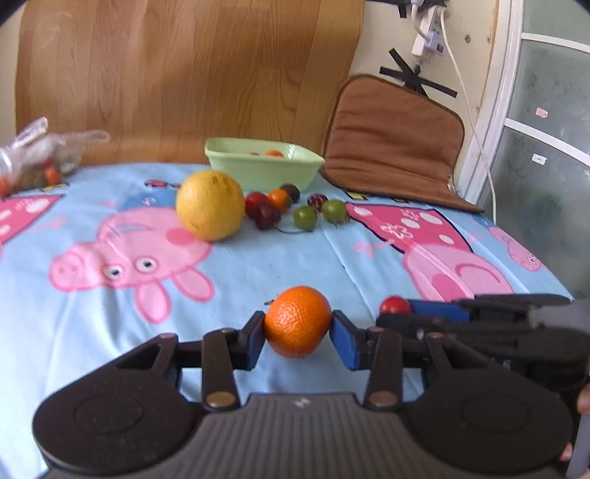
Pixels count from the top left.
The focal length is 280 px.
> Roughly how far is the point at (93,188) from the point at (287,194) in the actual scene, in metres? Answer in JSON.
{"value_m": 0.287}
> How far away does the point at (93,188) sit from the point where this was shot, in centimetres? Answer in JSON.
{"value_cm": 30.5}
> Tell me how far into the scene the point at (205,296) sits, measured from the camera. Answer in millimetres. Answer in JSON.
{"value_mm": 187}
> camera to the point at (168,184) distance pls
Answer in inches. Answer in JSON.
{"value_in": 13.6}
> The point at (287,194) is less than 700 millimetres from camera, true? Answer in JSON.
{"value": true}
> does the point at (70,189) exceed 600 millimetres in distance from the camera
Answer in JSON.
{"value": false}
